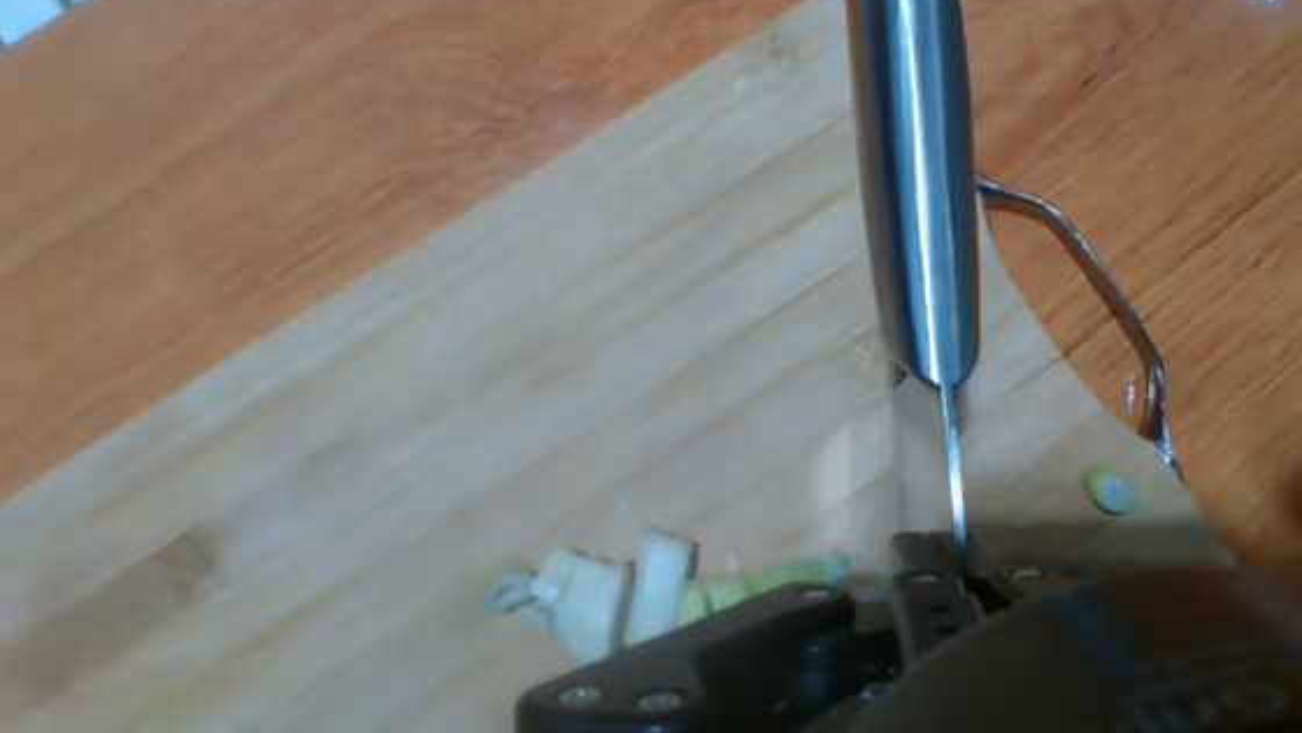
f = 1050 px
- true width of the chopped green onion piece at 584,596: 26 mm
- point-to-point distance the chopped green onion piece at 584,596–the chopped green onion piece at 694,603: 30 mm
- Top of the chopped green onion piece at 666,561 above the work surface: 24 mm
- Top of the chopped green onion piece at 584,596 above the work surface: 26 mm
